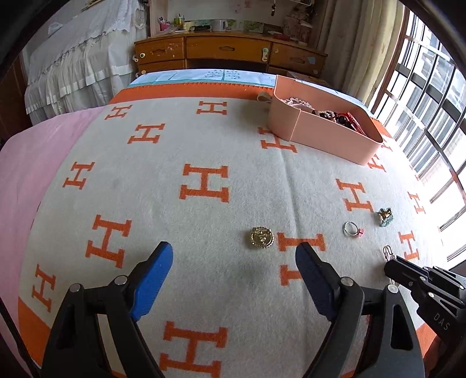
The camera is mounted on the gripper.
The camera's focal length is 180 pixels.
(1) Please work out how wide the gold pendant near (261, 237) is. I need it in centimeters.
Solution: 1.9 centimeters
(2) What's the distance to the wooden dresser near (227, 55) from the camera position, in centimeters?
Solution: 79.8 centimeters
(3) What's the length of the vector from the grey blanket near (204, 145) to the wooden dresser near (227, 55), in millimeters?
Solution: 967 millimeters
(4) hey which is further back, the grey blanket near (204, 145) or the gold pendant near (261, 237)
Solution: the grey blanket
